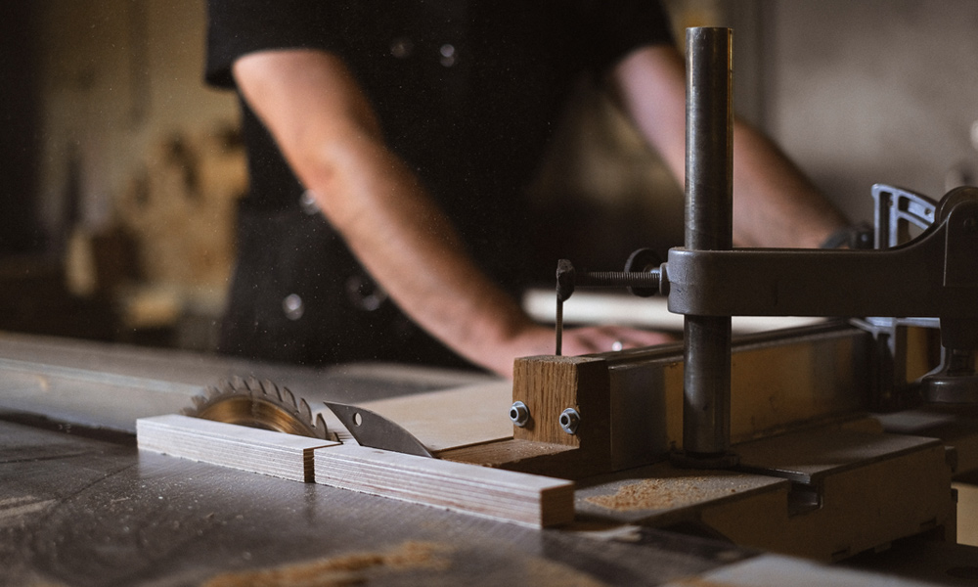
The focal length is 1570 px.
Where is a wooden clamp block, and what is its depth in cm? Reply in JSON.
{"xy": [549, 407], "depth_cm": 129.8}
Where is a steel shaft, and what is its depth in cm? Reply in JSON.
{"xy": [709, 236], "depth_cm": 127.0}
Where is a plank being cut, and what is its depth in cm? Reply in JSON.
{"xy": [447, 484], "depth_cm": 120.1}
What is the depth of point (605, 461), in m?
1.301
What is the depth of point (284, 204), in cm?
162.7
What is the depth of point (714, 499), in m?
1.213
